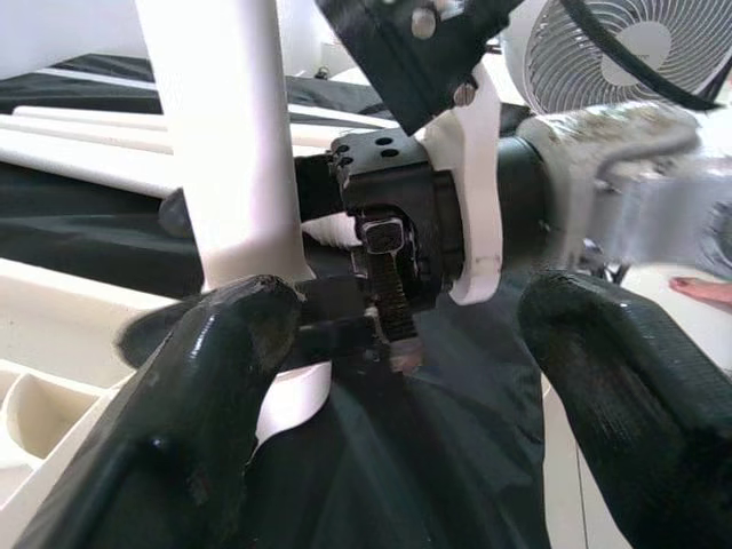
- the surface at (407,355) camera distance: 12.8 cm
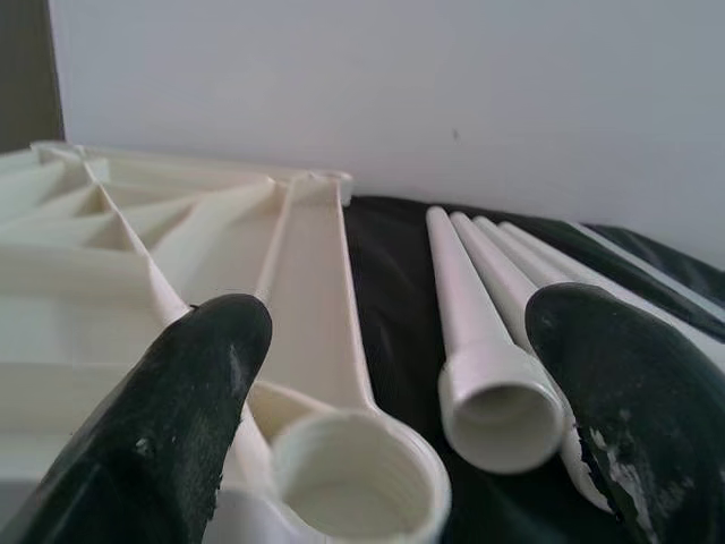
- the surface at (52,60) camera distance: 60.1 cm
